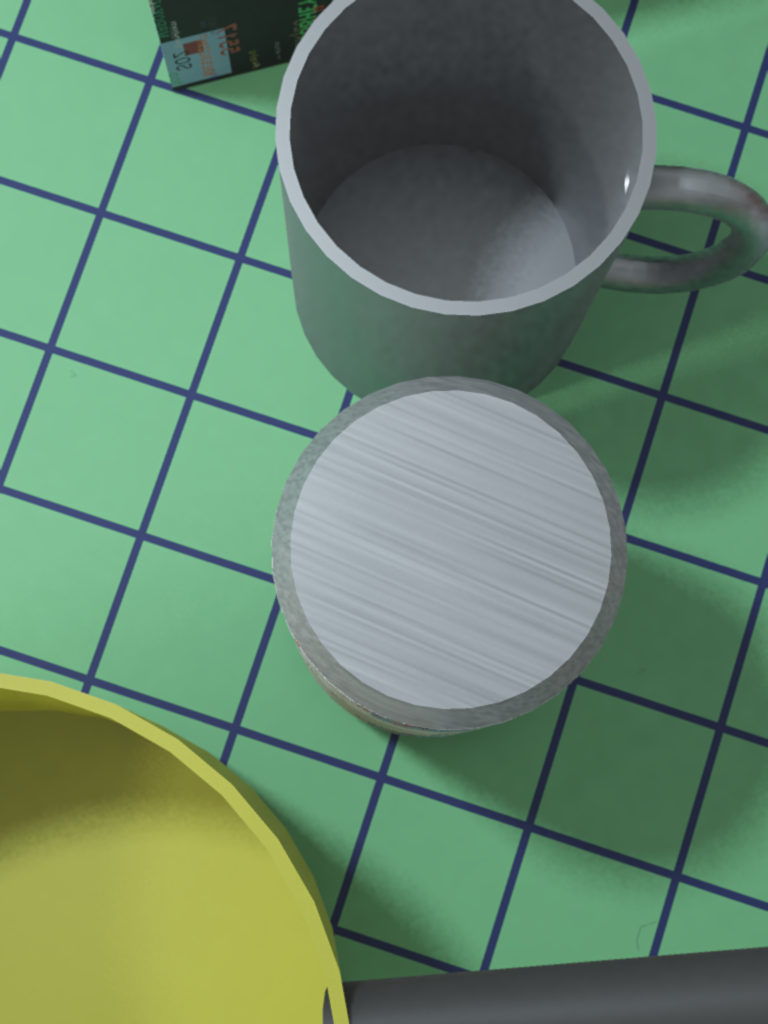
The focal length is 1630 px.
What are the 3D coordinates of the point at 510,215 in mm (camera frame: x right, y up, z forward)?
(35, 83, 456)

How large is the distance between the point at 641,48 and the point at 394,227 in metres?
0.09

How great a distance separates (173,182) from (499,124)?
3.69 inches

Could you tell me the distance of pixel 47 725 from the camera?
0.43 metres

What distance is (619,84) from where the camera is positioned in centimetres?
36.3

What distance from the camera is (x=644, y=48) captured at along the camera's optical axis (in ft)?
1.54

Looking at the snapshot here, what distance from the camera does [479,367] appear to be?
391 millimetres

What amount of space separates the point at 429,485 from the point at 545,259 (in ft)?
0.46

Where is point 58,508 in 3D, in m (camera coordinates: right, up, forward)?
(-0.089, 0.001, 0.445)

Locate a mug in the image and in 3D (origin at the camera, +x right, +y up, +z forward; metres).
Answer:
(478, 187), at (0.026, 0.091, 0.457)

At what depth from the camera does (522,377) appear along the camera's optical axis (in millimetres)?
421

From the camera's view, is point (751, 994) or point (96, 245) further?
point (96, 245)

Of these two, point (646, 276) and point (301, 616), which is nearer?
point (301, 616)

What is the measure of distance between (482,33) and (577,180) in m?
0.05

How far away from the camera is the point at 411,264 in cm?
45.3

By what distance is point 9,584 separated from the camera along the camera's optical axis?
44.2 cm

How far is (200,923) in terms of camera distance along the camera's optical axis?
1.395ft
